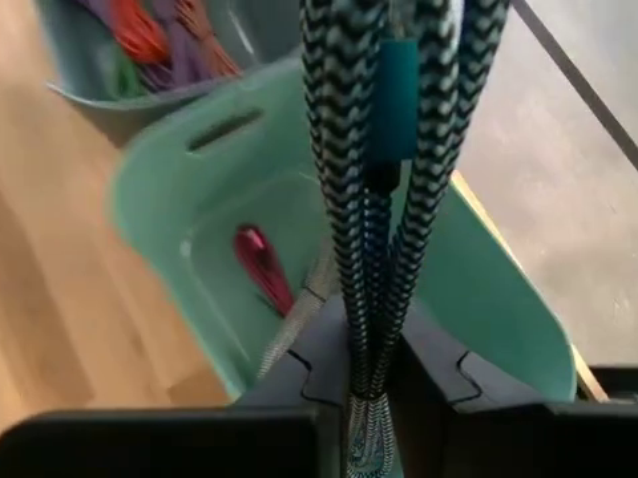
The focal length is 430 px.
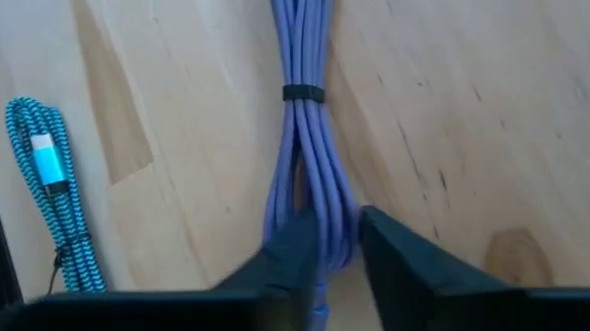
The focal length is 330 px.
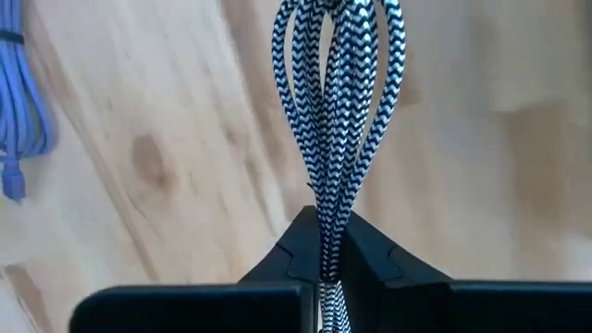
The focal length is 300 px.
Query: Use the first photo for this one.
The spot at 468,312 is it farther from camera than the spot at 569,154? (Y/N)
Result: N
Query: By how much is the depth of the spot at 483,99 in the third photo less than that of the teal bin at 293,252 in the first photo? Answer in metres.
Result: 0.20 m
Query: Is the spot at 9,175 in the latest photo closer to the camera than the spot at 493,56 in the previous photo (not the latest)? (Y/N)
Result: N
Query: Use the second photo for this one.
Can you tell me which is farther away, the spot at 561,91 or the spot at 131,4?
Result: the spot at 131,4
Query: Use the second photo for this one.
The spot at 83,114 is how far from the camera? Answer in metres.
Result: 0.17 m
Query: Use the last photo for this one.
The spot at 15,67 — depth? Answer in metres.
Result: 0.15 m
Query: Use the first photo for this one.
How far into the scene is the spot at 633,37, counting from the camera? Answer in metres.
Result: 1.77 m
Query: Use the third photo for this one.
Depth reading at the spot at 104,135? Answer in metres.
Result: 0.17 m
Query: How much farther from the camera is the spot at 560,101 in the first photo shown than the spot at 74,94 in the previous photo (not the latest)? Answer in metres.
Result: 1.43 m
